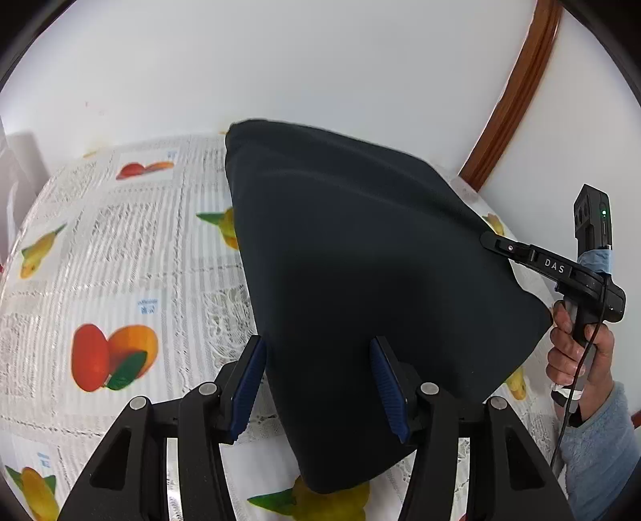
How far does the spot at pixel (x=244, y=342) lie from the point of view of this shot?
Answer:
160mm
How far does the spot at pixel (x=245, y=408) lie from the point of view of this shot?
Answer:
78mm
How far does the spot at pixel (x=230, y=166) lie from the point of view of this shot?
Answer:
243mm
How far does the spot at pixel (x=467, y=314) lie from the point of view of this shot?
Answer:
157mm
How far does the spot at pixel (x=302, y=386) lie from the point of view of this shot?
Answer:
113mm
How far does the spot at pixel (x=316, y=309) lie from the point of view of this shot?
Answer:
135mm
